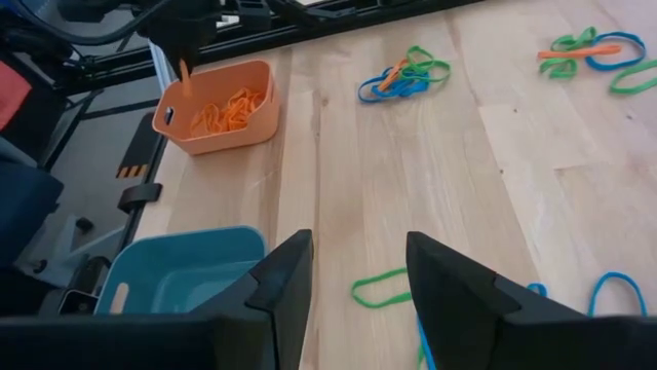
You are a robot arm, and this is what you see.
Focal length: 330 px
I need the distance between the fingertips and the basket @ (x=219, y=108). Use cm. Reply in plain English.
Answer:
Measured from the fingertips, the basket @ (x=219, y=108) is 42.1 centimetres away.
